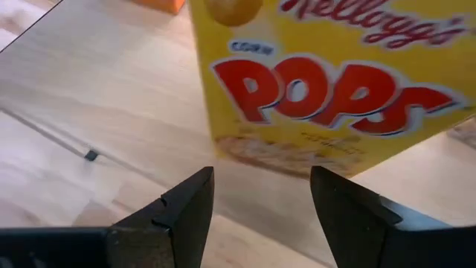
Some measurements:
How much distance separates the camera from the yellow cereal box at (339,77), in metres? -> about 0.061 m
The yellow cereal box is on the left or the right of the end effector? -> right
How big a vertical shift, in the tool frame, aims the gripper at the yellow cereal box, in metres? -> up 0.048 m
